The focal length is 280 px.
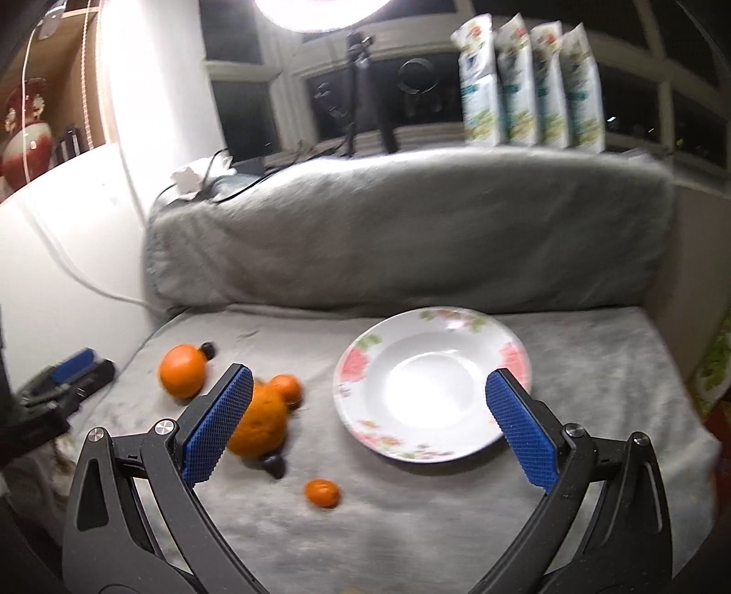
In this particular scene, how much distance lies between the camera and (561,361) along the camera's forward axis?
237mm

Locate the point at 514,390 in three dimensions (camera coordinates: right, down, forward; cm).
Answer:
(5.3, 3.6, 8.6)

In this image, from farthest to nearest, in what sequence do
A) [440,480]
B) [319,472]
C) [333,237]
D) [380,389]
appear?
[333,237], [380,389], [319,472], [440,480]

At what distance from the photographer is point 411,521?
0.152 m

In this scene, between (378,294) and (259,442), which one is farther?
(378,294)

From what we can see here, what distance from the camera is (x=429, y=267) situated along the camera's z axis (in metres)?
0.309

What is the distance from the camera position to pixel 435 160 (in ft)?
0.847

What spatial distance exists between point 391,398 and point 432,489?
0.331 ft

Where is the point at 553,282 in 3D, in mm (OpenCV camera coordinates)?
(220, -8, 280)

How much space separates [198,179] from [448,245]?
383mm

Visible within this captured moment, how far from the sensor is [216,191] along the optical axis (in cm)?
35.6

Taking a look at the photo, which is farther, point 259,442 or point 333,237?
point 333,237

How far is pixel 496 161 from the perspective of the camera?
0.238 m

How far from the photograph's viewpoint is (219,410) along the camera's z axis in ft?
0.254

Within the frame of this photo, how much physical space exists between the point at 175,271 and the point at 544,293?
588 mm

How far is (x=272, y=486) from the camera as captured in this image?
19.2cm

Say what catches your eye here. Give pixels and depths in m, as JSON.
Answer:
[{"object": "small orange fruit", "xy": [323, 493], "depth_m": 0.171}, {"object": "knobbly orange", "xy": [261, 424], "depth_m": 0.212}]

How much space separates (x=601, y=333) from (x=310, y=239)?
368 millimetres
